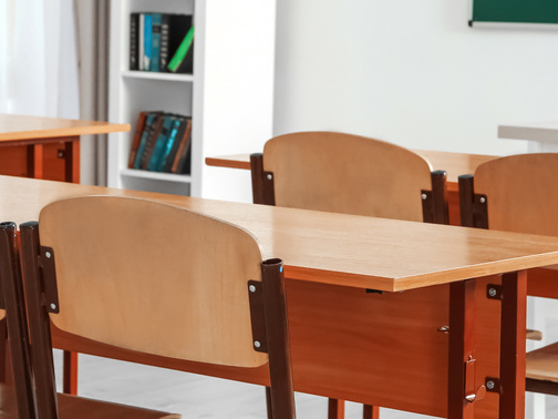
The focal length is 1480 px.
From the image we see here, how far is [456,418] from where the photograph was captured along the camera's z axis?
182 centimetres

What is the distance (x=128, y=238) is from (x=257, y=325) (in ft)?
0.61

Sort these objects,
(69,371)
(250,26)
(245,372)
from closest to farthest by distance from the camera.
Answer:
(245,372) < (69,371) < (250,26)

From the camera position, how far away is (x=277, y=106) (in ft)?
20.0

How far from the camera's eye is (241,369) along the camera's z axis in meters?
2.04

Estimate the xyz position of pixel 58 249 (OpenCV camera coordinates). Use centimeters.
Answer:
(-26, 5, 173)

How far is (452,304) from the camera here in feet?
5.94

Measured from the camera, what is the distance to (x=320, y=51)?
234 inches

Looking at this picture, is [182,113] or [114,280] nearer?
[114,280]

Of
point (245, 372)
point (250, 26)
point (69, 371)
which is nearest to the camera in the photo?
point (245, 372)

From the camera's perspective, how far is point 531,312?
3.55 metres

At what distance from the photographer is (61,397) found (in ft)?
7.13

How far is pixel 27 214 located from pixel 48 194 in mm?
241

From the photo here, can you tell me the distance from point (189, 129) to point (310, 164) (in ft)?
10.7

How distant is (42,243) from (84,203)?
0.10m

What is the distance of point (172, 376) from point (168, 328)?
2588 millimetres

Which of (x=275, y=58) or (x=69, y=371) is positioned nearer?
(x=69, y=371)

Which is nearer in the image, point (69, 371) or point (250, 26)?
point (69, 371)

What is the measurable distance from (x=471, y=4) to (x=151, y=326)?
13.1ft

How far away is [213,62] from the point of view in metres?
5.65

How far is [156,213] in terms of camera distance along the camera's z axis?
1636mm

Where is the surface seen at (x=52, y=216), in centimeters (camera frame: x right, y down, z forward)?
(-26, 1, 172)

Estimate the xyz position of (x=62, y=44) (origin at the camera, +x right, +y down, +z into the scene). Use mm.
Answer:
(-868, -659, 5907)
